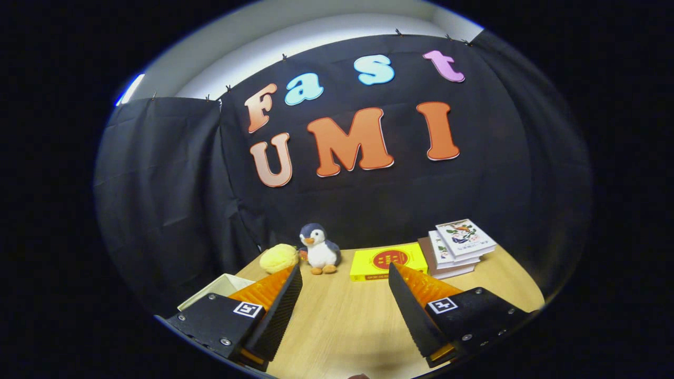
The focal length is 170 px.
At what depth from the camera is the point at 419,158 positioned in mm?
663

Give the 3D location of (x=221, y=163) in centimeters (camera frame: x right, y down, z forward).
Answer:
(-85.8, -26.4, 99.1)

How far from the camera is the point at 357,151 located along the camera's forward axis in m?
0.730

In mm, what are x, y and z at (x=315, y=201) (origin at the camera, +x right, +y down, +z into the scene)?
(-136, 29, 876)

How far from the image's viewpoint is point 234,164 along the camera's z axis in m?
1.015

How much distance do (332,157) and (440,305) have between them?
0.767m

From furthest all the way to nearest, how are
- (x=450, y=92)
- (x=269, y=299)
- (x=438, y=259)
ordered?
(x=450, y=92)
(x=438, y=259)
(x=269, y=299)

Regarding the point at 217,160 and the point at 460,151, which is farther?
the point at 217,160

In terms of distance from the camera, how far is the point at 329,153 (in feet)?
2.523

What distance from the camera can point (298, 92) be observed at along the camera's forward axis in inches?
28.59

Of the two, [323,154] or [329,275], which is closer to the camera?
[329,275]

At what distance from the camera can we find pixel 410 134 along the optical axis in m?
0.642

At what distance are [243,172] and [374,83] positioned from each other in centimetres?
97.7

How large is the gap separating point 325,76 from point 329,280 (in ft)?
3.401

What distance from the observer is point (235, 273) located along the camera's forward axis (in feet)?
3.095

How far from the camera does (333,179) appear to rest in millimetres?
808

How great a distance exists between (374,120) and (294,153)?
1.422ft

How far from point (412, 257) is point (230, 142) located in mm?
1307

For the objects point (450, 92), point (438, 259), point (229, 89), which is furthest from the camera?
point (229, 89)

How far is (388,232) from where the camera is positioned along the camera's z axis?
2.638 ft

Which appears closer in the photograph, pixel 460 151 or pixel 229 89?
pixel 460 151

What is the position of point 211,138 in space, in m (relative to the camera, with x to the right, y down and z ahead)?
(-0.972, -0.494, 0.947)

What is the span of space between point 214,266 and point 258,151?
3.090 ft
